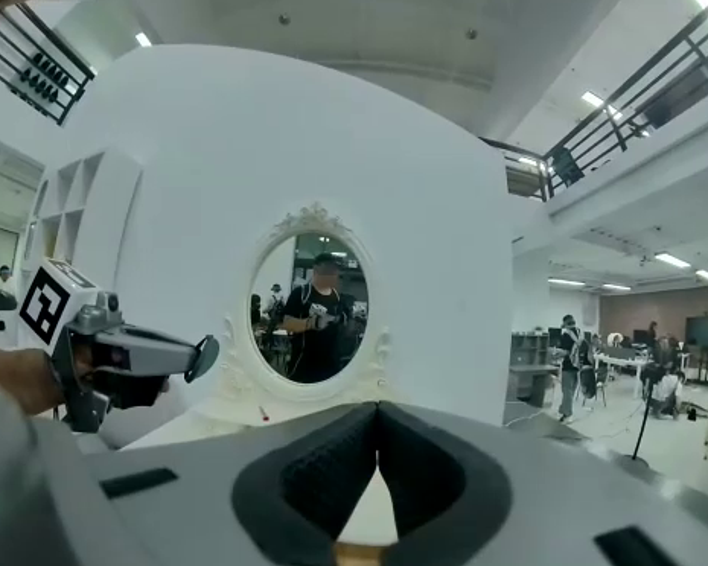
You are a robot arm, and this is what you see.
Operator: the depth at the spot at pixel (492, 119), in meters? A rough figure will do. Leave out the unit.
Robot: 3.69
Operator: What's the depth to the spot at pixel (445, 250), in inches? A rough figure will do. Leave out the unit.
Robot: 33
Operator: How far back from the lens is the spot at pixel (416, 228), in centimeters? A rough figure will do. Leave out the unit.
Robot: 85
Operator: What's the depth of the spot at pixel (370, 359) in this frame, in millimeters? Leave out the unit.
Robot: 779
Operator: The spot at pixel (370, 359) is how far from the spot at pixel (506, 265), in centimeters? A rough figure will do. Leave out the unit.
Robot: 68
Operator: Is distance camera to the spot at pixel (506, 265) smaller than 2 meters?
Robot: yep
